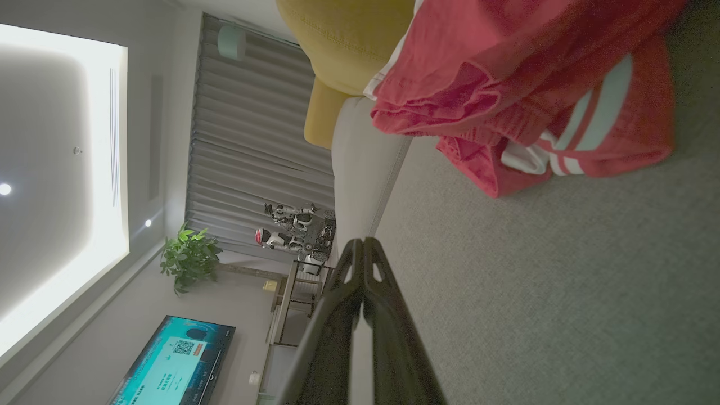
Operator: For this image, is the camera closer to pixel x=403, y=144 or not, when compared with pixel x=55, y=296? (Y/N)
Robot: Y
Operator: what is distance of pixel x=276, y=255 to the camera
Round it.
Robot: Around 4.4 m
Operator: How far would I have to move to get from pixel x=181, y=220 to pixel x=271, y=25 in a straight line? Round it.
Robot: Around 2.9 m
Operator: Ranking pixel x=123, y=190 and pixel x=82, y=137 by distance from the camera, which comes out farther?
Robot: Pixel x=123, y=190
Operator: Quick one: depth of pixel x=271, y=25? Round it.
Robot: Around 2.6 m
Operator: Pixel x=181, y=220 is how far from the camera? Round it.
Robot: Around 4.0 m
